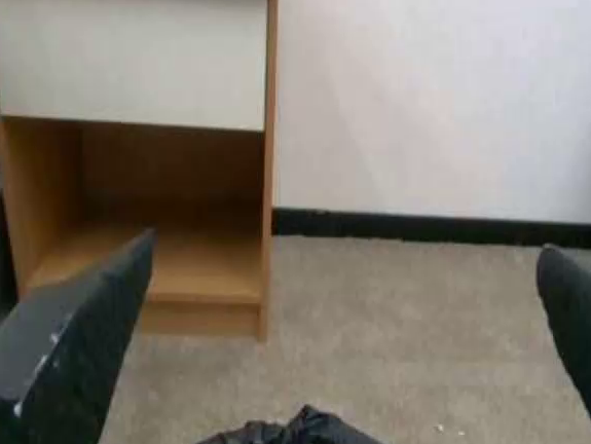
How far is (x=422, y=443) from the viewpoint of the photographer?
2.266 ft

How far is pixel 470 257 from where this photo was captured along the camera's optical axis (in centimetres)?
110.9

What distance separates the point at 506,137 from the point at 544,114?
88 mm

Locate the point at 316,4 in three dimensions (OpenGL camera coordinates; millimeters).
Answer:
(41, 319, -1003)

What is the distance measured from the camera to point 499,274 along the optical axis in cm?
105.7

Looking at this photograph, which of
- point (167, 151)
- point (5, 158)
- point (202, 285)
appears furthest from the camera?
point (167, 151)

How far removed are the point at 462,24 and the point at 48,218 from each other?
2.720 feet

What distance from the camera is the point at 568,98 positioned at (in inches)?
42.36

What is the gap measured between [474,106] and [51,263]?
2.810ft

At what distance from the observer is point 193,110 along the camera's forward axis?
2.329 ft

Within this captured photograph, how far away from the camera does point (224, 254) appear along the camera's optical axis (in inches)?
35.74

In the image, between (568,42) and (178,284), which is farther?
(568,42)

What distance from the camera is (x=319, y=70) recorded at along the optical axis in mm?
1038

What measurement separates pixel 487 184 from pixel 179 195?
682 mm

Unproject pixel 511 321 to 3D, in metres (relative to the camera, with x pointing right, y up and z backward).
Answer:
(0.412, -0.142, -0.936)

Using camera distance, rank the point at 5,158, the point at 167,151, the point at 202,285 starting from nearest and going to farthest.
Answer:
the point at 5,158, the point at 202,285, the point at 167,151

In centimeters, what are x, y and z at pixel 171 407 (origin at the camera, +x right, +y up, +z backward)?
(-17.7, -19.9, -70.6)

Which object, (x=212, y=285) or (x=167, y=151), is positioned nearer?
(x=212, y=285)

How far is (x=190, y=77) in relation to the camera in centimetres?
69.6

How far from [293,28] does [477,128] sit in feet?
1.406

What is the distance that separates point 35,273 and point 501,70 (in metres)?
0.933

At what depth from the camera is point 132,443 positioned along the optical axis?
0.652 meters

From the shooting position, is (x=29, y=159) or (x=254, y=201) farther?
(x=254, y=201)
